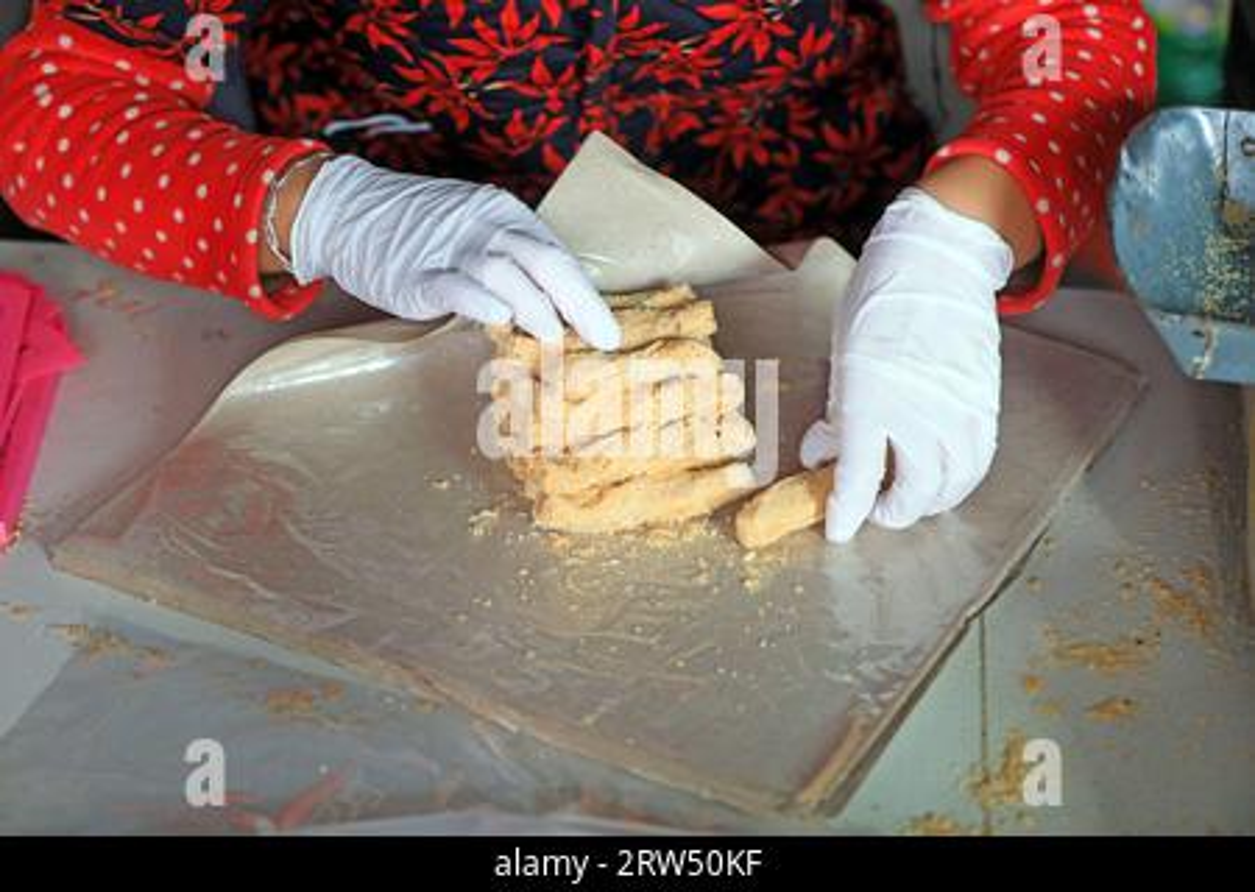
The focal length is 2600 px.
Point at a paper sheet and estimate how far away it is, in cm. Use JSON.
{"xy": [564, 617], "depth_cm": 134.2}
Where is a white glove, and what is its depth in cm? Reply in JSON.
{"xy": [913, 369], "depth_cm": 134.5}
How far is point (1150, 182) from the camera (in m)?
1.281
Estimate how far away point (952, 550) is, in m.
1.375
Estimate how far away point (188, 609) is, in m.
1.375
